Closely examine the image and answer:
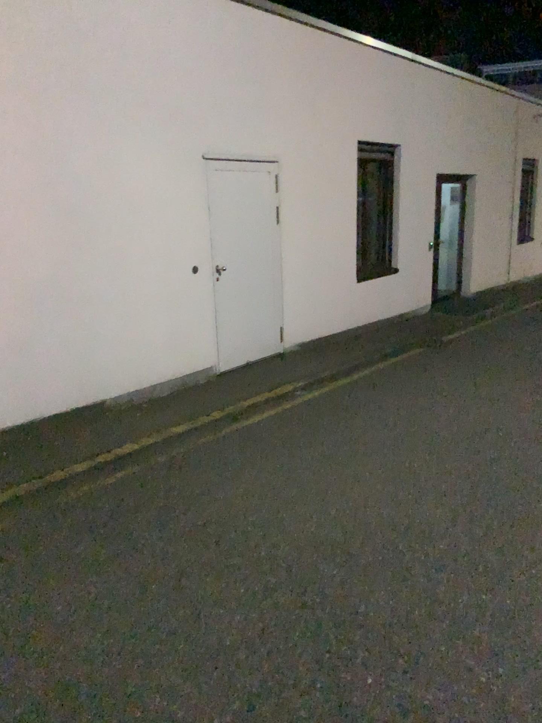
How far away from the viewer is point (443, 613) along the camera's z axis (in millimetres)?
2365

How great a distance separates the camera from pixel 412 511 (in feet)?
10.6

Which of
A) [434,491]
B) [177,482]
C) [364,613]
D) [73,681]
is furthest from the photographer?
[177,482]

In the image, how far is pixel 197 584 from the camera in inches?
103

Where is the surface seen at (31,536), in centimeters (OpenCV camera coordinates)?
(-125, 96, 312)

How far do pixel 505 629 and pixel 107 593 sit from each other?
1.63 m

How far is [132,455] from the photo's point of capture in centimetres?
423

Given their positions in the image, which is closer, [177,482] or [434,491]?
[434,491]

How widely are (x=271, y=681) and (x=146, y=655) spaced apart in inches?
18.8

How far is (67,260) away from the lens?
447 centimetres

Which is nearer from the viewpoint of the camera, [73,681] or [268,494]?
[73,681]

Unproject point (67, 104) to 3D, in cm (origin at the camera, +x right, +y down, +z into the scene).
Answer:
(-146, -180, 432)

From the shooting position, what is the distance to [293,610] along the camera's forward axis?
7.95 ft

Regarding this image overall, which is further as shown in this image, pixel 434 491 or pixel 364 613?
pixel 434 491

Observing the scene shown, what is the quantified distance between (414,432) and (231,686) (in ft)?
9.07

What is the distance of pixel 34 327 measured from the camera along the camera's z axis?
4305mm

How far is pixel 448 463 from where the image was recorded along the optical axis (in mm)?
3842

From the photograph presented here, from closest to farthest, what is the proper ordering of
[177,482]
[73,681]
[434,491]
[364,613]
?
[73,681] < [364,613] < [434,491] < [177,482]

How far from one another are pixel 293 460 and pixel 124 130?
2.92 meters

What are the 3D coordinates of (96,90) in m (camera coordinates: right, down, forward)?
(-1.31, -1.99, 4.51)

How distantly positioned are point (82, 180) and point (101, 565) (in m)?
2.90

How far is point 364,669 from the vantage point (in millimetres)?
2082

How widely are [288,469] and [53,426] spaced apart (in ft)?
6.34
